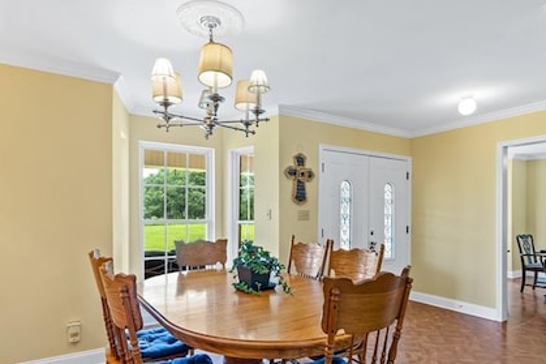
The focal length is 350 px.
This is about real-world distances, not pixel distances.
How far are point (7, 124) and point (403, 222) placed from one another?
4.85 meters

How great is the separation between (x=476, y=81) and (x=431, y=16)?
1.43 m

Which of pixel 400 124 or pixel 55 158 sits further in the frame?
pixel 400 124

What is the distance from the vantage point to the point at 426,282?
507 centimetres

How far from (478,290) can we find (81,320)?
4480 mm

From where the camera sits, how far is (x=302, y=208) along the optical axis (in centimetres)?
430

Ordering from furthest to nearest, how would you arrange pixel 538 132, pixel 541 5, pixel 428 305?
pixel 428 305 → pixel 538 132 → pixel 541 5

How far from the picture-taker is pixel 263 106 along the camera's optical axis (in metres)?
4.15

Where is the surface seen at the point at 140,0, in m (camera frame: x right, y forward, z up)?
(-0.75, 2.08, 1.02)

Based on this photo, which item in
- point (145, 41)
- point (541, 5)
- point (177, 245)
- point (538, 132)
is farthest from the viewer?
point (538, 132)

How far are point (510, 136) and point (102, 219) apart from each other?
179 inches

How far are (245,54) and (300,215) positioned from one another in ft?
6.86

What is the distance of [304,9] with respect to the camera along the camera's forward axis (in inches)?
86.6

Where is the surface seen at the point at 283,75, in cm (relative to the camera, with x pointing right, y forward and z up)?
(9, 325, 94)

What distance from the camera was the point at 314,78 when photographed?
3346 millimetres

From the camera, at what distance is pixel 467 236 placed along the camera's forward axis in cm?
462

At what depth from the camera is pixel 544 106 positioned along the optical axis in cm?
399

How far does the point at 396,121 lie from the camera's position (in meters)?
4.90

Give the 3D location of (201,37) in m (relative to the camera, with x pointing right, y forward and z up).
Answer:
(-0.49, 2.48, 0.97)

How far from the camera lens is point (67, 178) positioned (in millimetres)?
2922

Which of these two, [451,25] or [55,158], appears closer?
[451,25]

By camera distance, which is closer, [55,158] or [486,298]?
[55,158]

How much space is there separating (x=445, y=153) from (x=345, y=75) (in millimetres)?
2519
